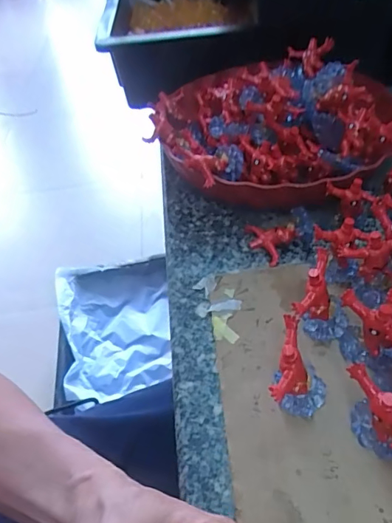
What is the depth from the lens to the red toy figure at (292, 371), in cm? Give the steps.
Opposite edges: (297, 318), (279, 405)
Real size parallel to the image plane ≈ 5.3 cm
Apparent size = √((297 − 279)² + (405 − 318)²) = 89 px
Focal length ≈ 460 px
Depth = focal length × real size / apparent size = 460 × 5.3 / 89 = 27.4 cm
